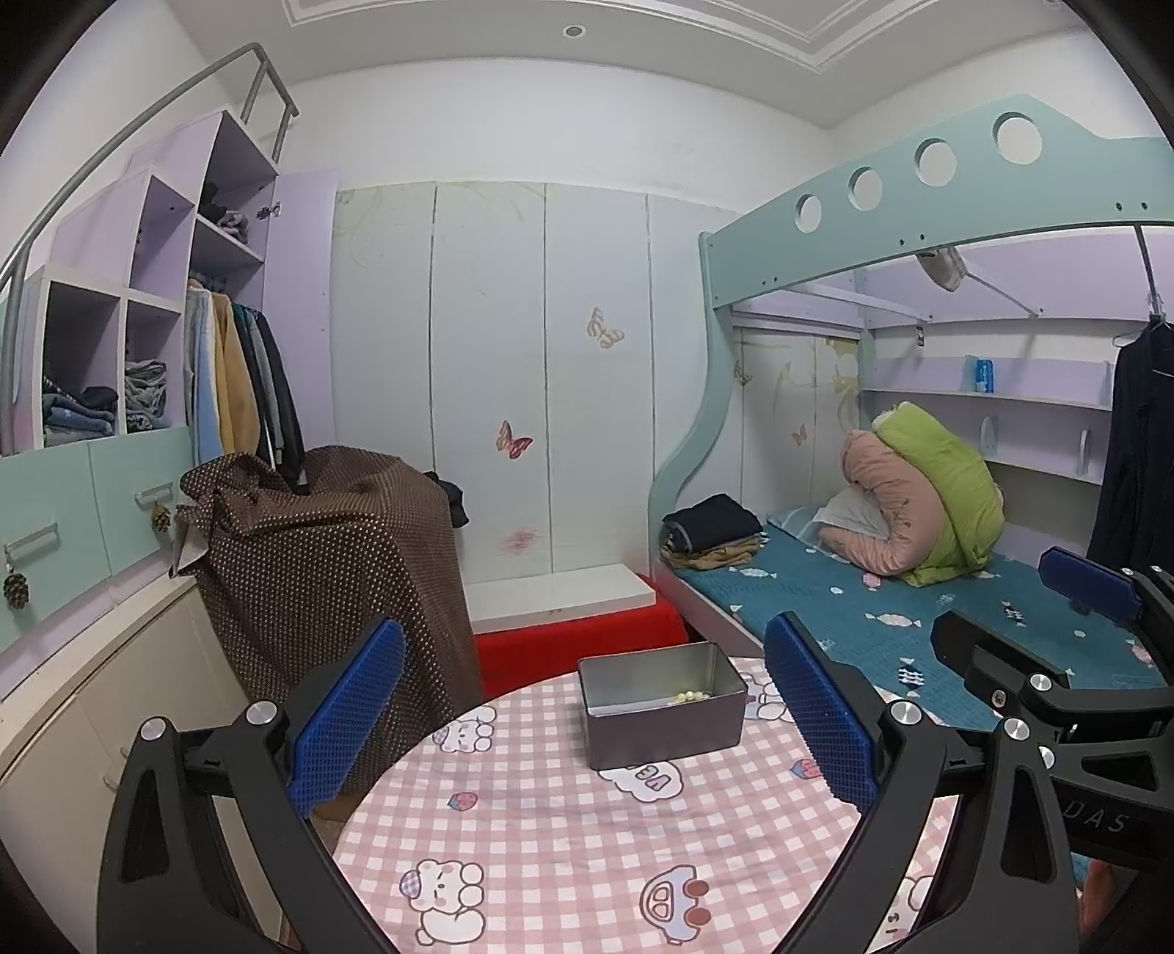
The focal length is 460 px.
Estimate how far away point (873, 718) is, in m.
0.07
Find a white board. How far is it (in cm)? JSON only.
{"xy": [596, 230], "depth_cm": 150.7}
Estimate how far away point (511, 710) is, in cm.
44.6
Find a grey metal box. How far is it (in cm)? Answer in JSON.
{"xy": [633, 723], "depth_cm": 34.7}
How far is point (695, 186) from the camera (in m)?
1.58
